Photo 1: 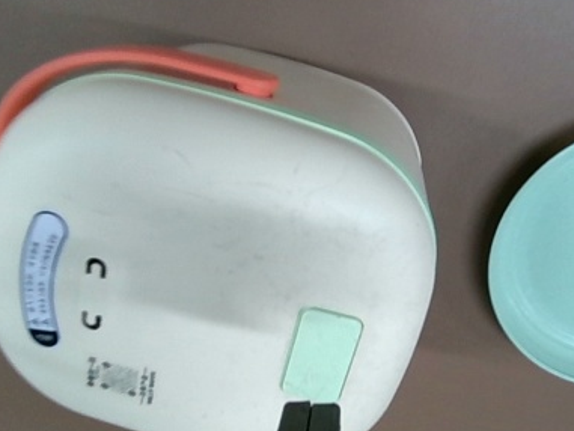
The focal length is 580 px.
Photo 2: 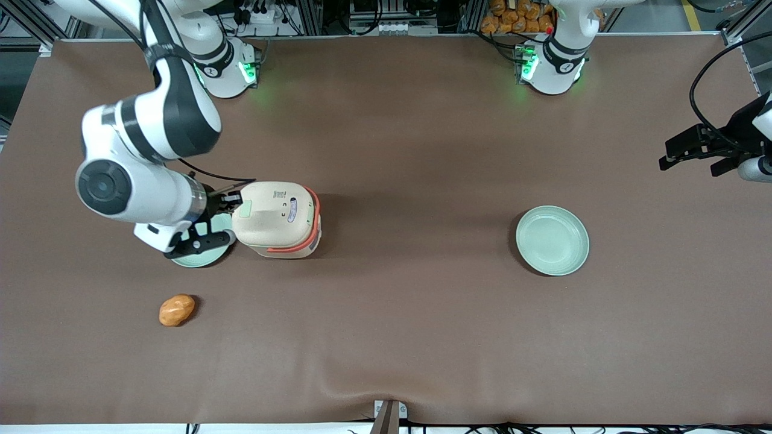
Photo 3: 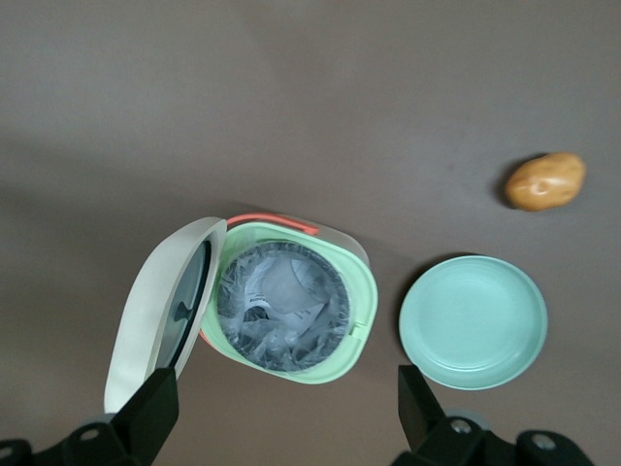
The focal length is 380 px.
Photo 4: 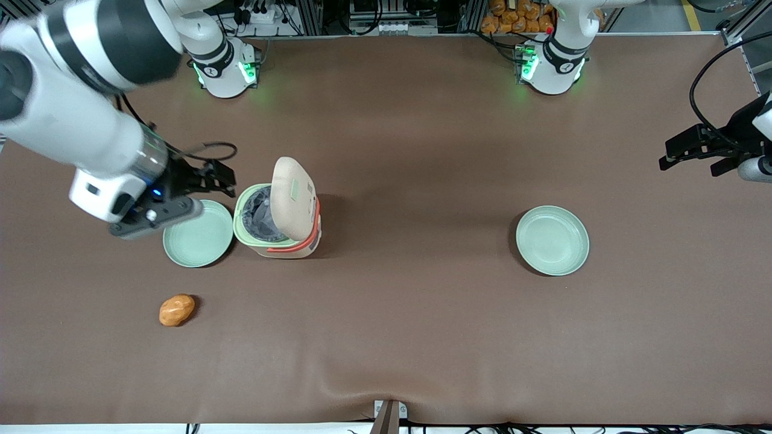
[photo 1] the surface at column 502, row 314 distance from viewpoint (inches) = 15.3
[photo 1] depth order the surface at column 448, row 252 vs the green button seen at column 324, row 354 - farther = surface at column 448, row 252
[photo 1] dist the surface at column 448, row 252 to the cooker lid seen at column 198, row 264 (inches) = 9.1
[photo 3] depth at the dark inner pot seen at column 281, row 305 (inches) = 15.0
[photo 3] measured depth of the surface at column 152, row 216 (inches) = 22.9
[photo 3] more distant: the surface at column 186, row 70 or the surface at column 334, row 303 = surface at column 186, row 70
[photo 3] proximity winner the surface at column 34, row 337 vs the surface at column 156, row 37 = surface at column 156, row 37
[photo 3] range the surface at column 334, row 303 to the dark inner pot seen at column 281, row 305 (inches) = 2.1
